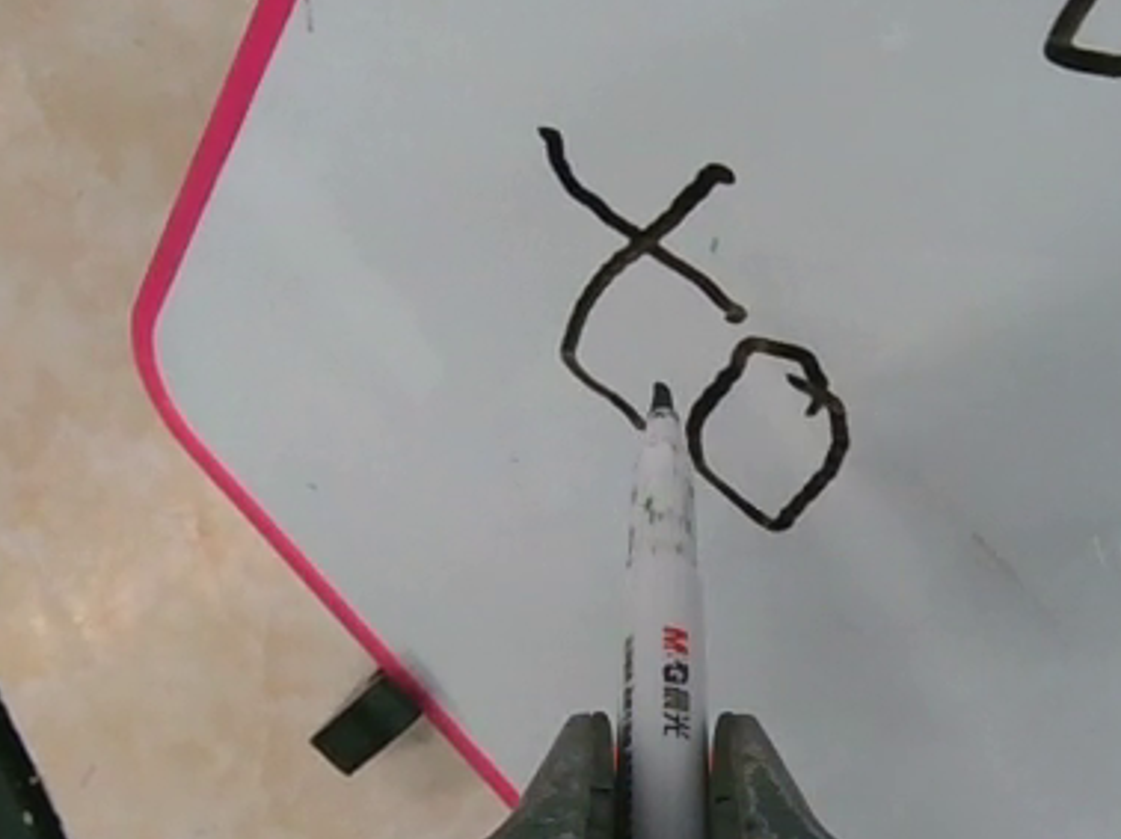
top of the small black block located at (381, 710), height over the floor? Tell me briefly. Its top is 37 mm up.
